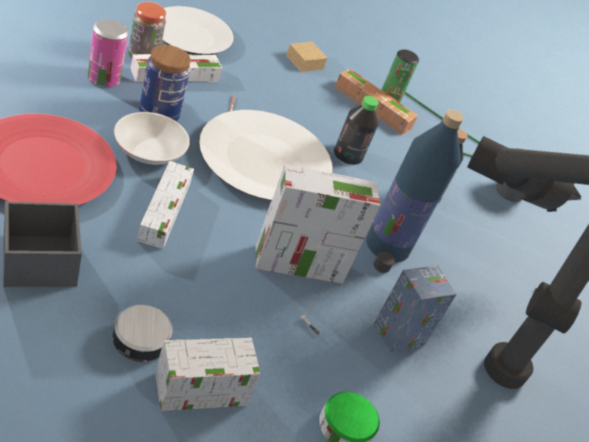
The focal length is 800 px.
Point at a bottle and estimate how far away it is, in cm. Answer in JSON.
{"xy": [357, 132], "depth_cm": 160.2}
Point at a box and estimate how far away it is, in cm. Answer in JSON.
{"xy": [316, 224], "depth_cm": 130.2}
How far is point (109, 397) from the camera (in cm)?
111.9
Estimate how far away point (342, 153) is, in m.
1.646
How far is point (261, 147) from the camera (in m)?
1.609
